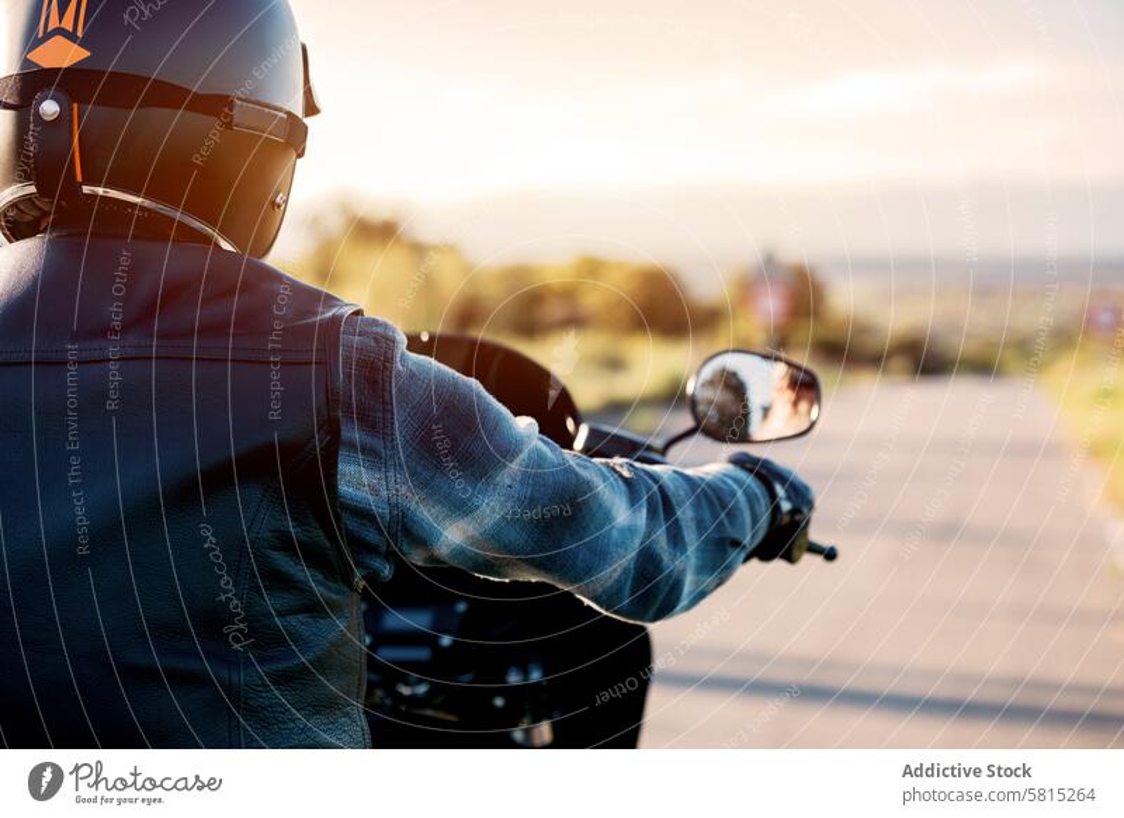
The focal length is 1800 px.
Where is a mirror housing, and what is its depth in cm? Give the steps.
Location: (753, 398)
Edge pixels: (689, 394), (821, 401)
Apparent span = sqrt((821 - 689)**2 + (401 - 394)**2) = 132 px
Real span ~ 13.1 cm
Distance from the camera = focal length * real span / apparent span = 1800 * 13.1 / 132 = 178.6 cm
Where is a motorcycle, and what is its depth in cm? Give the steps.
Location: (545, 628)
Edge pixels: (410, 747), (739, 350)
Apparent span = sqrt((739 - 410)**2 + (747 - 350)**2) = 516 px
Real span ~ 57.2 cm
Distance from the camera = focal length * real span / apparent span = 1800 * 57.2 / 516 = 199.5 cm
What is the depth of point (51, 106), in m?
1.613
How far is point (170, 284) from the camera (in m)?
1.497
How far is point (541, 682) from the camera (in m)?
2.003
